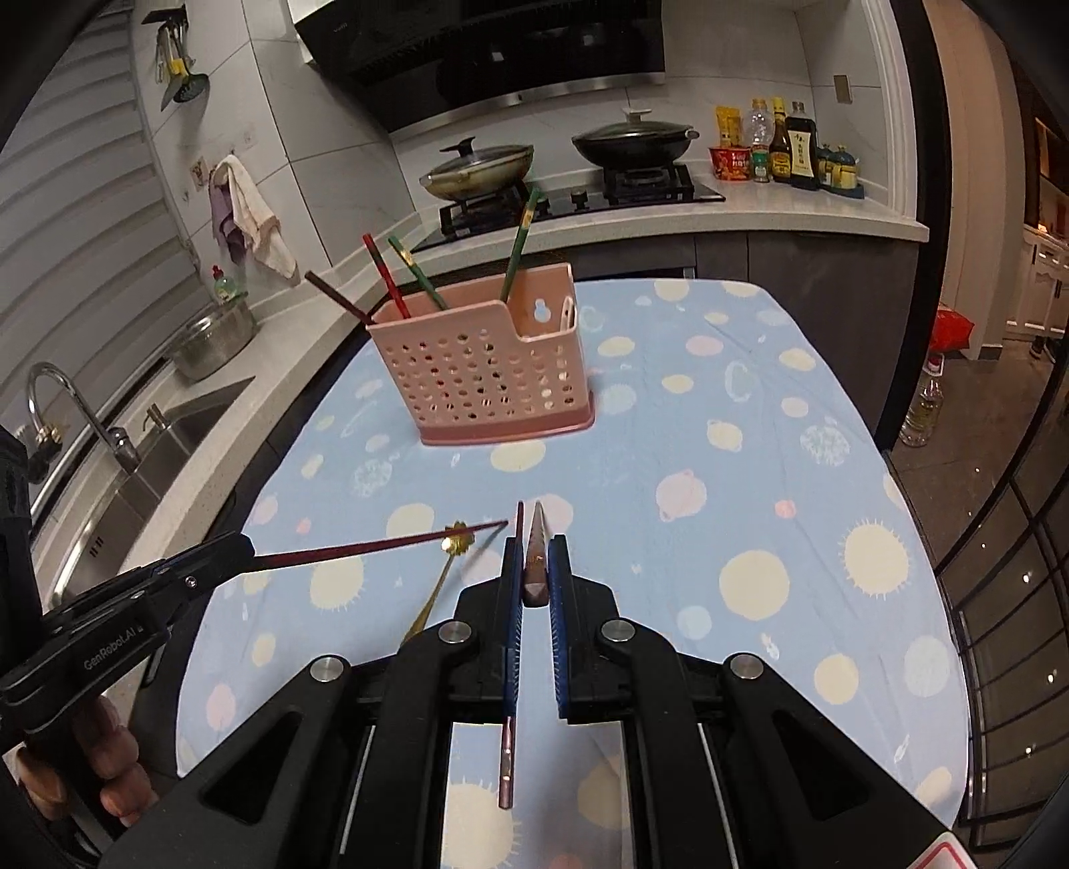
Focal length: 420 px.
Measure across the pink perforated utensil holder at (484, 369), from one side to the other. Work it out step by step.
True size ≈ 16.1 cm
Opposite edges: (466, 281), (494, 442)
Size in pixels = √((494 - 466)² + (442 - 281)²) = 163 px
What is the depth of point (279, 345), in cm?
69.3
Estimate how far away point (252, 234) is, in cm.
72.3
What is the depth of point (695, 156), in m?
1.030
